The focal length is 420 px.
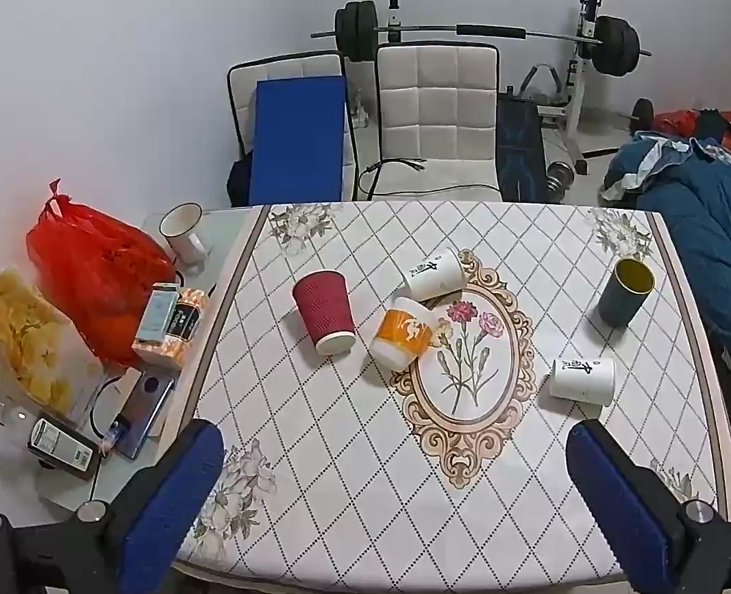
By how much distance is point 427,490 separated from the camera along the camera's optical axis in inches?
19.93

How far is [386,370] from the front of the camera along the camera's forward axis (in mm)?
622

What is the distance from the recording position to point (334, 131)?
1233mm

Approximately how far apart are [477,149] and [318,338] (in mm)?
1055

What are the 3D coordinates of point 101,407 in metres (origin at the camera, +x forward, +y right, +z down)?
(0.631, -0.478, 0.197)

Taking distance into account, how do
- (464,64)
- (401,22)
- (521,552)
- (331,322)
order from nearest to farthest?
(521,552) → (331,322) → (464,64) → (401,22)

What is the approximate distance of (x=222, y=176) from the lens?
4.341 feet

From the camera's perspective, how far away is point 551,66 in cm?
198.3

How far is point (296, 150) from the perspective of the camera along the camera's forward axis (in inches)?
49.36

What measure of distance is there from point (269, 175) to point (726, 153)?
7.345ft

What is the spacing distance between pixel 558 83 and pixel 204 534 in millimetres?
2573

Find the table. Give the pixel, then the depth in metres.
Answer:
(335,533), 0.484 metres

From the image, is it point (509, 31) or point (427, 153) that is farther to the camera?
point (509, 31)

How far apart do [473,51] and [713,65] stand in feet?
6.69

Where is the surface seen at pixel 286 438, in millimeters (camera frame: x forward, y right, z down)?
(573, -116, 202)

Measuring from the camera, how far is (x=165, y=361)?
64.0 centimetres

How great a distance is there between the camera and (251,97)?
4.212 ft

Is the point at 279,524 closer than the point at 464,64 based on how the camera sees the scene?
Yes
